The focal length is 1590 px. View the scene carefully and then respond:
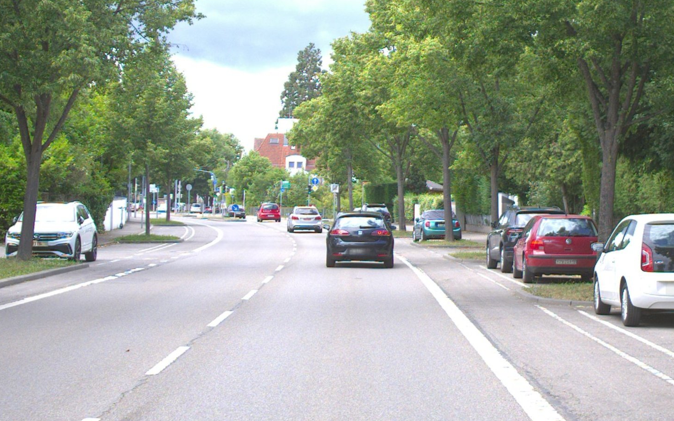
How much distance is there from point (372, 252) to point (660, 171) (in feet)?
27.5

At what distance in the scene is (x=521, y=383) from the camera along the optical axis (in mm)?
14162

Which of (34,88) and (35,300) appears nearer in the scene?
(35,300)

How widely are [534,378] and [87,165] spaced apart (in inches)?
1714

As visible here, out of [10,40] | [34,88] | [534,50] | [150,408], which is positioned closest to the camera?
[150,408]

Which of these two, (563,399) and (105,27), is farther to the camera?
(105,27)

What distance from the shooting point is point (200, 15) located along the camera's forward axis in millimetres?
36960

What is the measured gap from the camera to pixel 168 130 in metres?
66.8

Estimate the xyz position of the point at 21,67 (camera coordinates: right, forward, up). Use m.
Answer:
(-7.23, 36.63, 3.26)

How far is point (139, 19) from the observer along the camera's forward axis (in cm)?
3776

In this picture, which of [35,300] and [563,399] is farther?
[35,300]

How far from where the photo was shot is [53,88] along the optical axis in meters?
36.1

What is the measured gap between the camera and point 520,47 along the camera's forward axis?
2579 centimetres

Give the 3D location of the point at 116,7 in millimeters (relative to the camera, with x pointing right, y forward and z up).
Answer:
(-5021, 36390, 4587)

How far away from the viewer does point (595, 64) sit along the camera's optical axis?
2773cm

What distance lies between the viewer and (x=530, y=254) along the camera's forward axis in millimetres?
34687

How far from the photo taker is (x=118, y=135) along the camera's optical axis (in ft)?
210

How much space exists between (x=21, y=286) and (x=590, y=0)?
11.8m

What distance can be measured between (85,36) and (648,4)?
14.5m

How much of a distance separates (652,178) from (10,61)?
16.4 meters

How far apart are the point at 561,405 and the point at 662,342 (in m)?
6.31

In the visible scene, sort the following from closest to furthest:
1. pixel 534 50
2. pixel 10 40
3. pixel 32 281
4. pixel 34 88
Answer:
pixel 534 50 → pixel 32 281 → pixel 10 40 → pixel 34 88

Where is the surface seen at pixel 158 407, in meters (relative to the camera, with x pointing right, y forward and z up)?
(-1.36, 12.18, -1.50)
